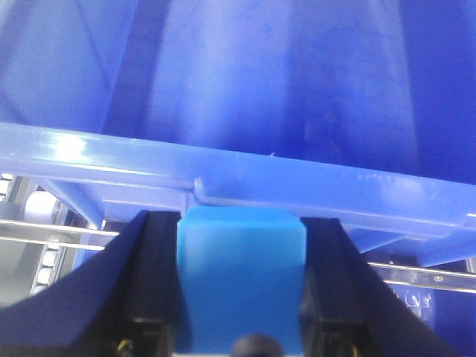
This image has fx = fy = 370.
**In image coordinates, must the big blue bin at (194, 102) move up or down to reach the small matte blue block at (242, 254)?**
down

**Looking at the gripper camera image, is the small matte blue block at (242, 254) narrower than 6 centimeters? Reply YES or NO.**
YES

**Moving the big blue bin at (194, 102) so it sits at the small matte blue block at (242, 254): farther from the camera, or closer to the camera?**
closer

